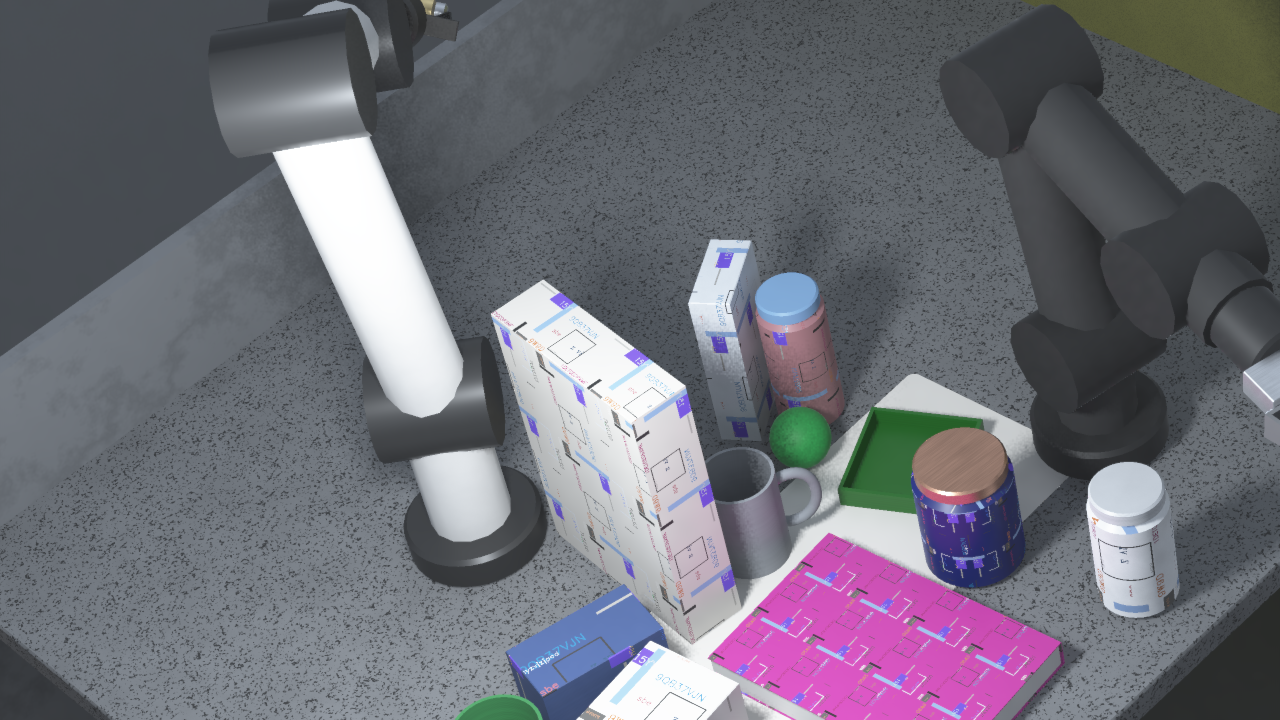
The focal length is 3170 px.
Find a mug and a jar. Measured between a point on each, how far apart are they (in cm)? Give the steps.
Mug: pixel (756, 509), depth ≈ 275.6 cm
Jar: pixel (967, 507), depth ≈ 268.1 cm
Difference in the image plane ≈ 17.6 cm
Depth difference = 275.6 − 268.1 = 7.5 cm
Total distance = √(difference in the image plane² + depth difference²) = √(17.6² + 7.5²) = 19.1 cm
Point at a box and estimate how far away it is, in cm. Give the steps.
Pixel: (732, 339)
Edge pixels: (718, 240), (741, 439)
Size in the image = √((741 − 718)² + (439 − 240)²) = 200 px
Actual size ≈ 19.1 cm
Depth = focal length × actual size / size in the image = 3170 × 19.1 / 200 = 302.7 cm
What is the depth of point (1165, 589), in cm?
267.0
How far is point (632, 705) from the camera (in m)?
2.634
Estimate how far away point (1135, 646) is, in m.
2.669
